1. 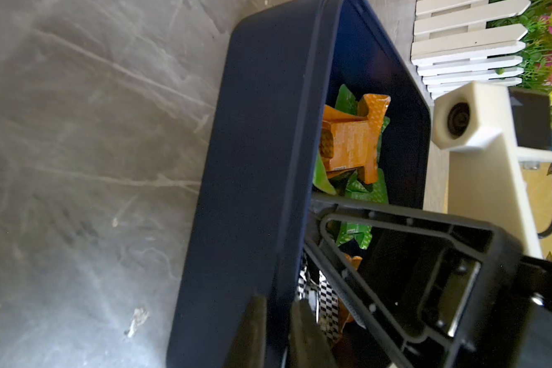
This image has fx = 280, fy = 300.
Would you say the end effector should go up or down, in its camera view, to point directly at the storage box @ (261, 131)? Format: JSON {"result": "up"}
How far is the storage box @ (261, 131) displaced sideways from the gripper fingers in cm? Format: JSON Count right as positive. {"right_cm": -0.5}
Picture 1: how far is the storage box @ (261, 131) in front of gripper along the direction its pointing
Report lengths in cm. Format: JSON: {"result_cm": 4.5}
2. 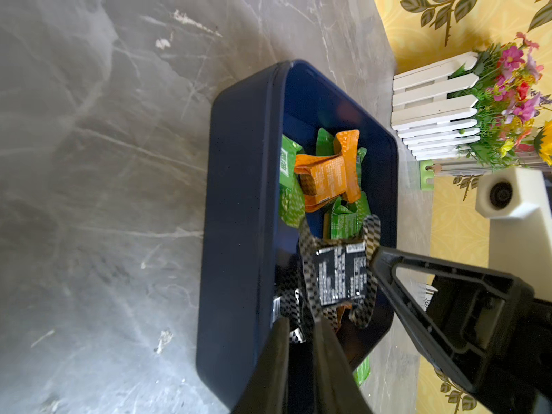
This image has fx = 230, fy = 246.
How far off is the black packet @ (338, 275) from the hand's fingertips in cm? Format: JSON {"result_cm": 7.1}
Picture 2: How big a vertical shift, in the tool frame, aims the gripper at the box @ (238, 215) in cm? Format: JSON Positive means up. {"up_cm": 2.6}
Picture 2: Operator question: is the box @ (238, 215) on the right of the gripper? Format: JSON {"result": false}
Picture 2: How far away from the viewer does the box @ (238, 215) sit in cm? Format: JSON {"result_cm": 12.3}
